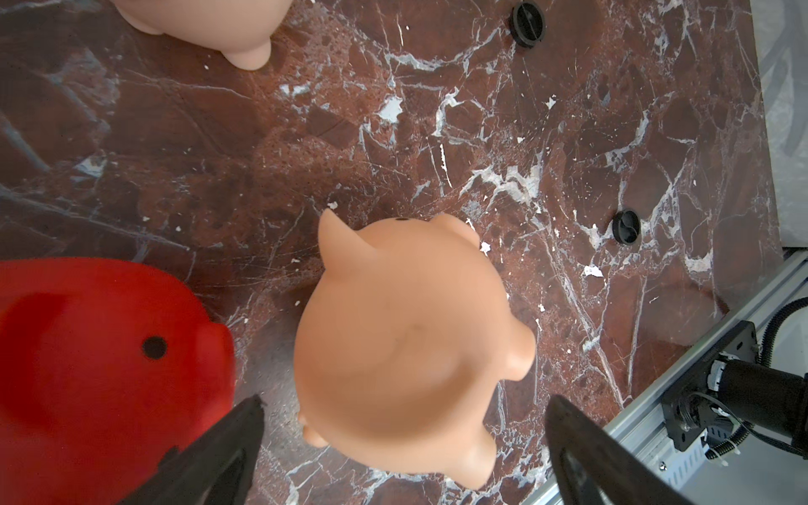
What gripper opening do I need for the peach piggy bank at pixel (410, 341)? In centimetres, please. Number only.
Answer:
10.4
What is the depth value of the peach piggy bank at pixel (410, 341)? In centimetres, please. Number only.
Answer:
10.6
